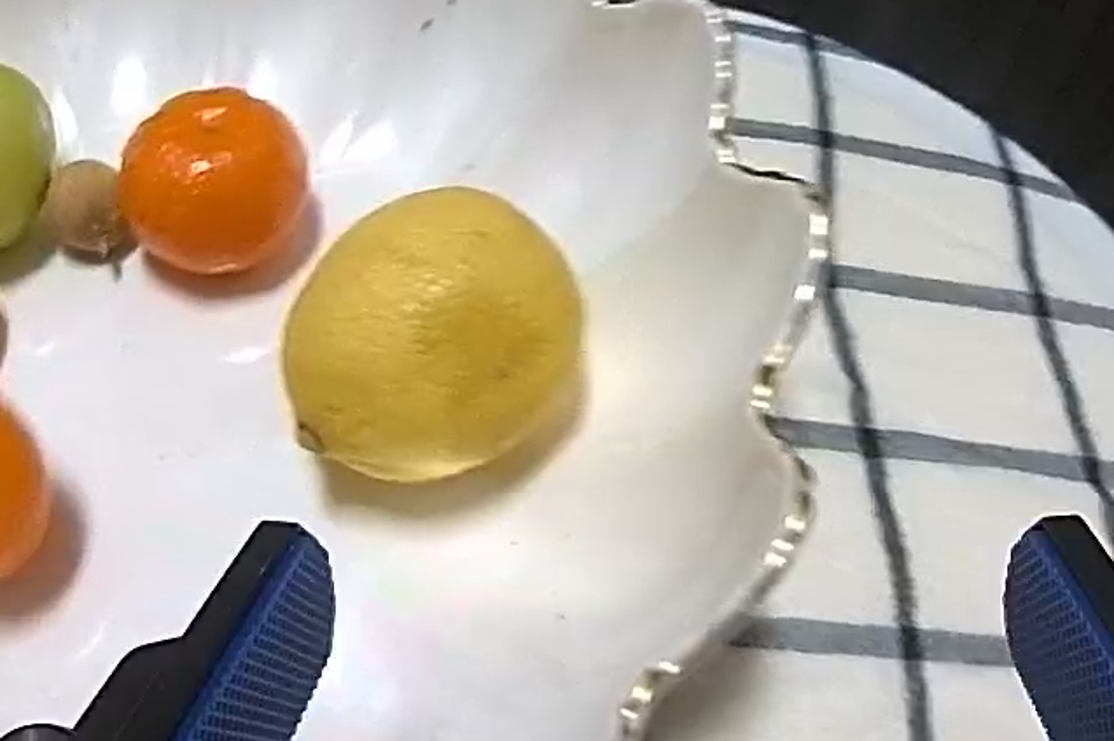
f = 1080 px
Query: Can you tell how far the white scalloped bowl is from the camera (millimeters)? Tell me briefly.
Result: It's 203mm away.
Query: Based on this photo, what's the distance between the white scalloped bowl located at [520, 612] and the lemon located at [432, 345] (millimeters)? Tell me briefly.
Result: Roughly 57mm in a straight line.
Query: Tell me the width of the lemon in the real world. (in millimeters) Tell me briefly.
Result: The lemon: about 59mm.
